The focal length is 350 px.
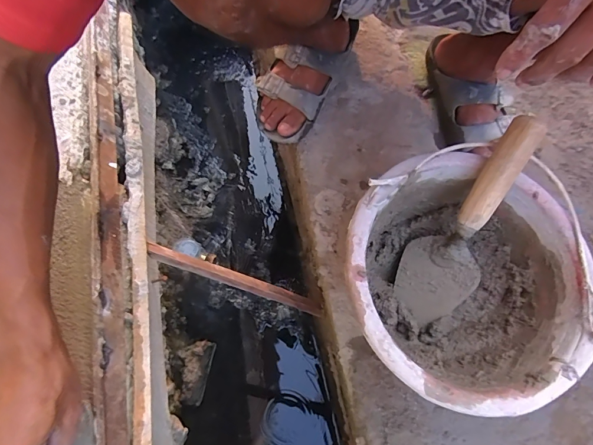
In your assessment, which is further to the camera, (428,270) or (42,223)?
(428,270)

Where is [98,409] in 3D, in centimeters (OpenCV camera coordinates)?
(-20.0, 18.9, 35.3)

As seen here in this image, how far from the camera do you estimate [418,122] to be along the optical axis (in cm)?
58.6

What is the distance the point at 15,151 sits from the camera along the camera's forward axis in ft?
0.878

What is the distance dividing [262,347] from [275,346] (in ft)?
0.102

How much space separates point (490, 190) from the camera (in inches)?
14.44

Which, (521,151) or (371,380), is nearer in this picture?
(521,151)

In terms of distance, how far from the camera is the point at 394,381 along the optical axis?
1.505 ft

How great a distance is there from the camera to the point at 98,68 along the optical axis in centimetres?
49.2

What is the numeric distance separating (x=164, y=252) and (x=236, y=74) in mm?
693

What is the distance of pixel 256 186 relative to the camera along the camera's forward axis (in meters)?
0.923

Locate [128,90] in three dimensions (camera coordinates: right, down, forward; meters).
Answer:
(-0.240, -0.190, 0.502)

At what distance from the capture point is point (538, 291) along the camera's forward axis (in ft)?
1.297

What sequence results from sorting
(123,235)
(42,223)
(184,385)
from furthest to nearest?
(184,385) > (123,235) > (42,223)

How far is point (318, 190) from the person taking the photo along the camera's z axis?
0.532m

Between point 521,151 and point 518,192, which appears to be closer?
point 521,151

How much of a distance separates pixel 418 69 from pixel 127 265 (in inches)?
22.63

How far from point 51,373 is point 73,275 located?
0.502 ft

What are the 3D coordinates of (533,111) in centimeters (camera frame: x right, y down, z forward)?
(41.2, -19.4, 62.2)

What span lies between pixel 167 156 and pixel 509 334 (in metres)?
0.854

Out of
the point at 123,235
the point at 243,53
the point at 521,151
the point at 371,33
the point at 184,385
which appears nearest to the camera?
the point at 521,151

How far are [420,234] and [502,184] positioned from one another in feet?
0.422

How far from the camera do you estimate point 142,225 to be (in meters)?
0.451
